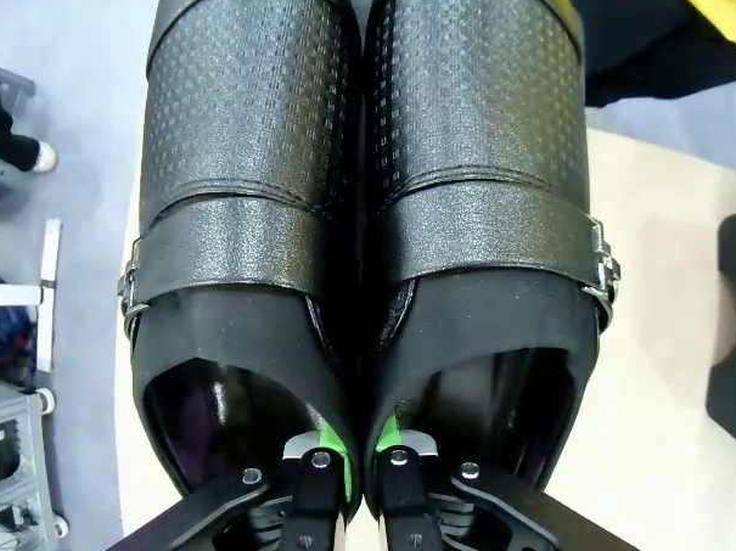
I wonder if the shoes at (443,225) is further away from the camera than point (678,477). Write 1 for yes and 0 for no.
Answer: 0
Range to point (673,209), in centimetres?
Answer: 29.4 centimetres
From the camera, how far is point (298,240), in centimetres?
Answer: 10.6 centimetres
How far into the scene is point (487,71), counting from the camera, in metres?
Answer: 0.107 metres
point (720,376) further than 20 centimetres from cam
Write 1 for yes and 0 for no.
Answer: 1
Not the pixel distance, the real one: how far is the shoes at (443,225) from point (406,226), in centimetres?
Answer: 1.0 centimetres
